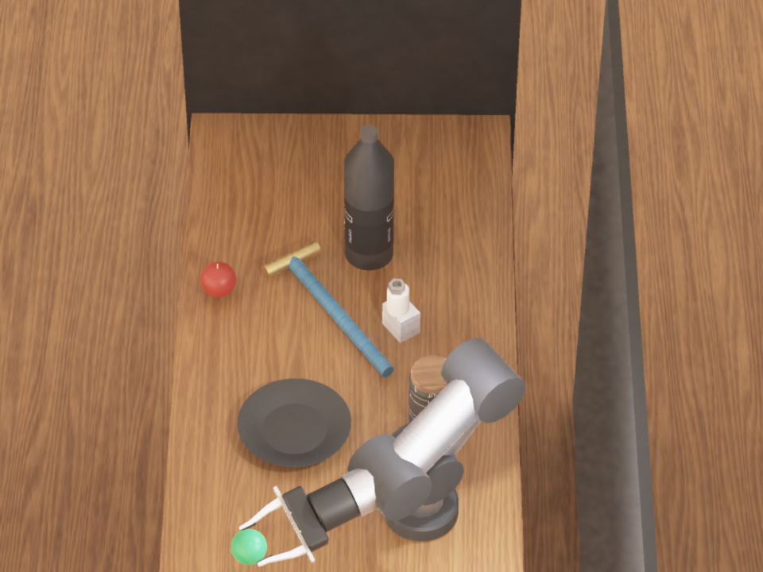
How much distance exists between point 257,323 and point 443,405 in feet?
1.925

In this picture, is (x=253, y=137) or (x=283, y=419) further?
(x=253, y=137)

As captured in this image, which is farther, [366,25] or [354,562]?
[366,25]

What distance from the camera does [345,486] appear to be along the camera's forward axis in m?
4.573

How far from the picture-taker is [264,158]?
536.2 centimetres

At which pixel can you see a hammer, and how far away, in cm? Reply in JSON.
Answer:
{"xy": [327, 301], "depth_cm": 509.5}

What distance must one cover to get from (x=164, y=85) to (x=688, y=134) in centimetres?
122.1

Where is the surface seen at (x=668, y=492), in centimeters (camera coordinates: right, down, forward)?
(59.0, 42.5, 593.8)

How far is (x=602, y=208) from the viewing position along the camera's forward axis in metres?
5.274

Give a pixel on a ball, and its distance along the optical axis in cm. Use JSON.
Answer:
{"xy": [249, 546], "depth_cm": 454.1}

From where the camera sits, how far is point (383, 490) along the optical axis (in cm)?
455.8

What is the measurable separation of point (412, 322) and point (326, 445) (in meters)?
0.293

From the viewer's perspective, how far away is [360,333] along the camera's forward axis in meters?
5.044

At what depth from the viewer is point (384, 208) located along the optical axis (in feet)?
16.628

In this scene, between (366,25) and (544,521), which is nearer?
(366,25)

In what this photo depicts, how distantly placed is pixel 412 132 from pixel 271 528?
0.957 meters

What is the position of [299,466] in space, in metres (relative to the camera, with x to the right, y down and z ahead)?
(-0.138, 0.304, 4.852)

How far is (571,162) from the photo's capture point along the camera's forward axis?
656.6cm

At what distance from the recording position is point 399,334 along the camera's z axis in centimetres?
504.9
